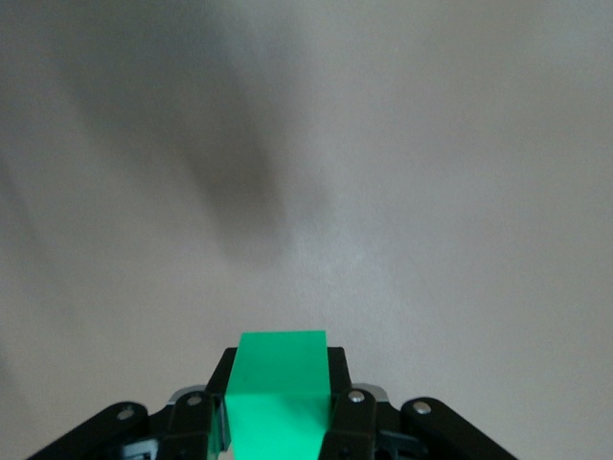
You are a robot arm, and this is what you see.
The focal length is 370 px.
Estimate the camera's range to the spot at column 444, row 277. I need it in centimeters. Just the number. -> 28.2
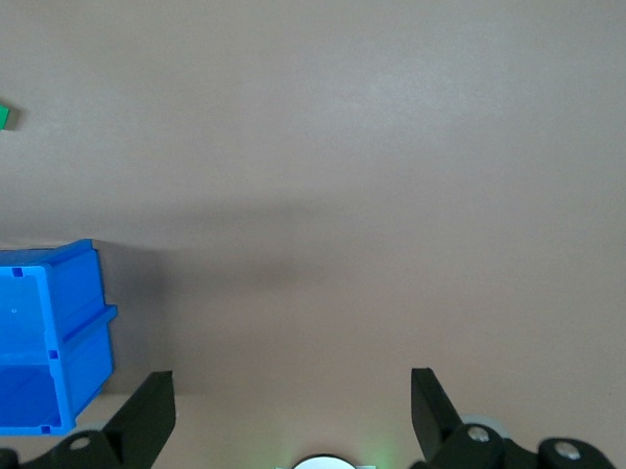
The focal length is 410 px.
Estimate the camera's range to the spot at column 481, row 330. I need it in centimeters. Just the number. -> 65.6
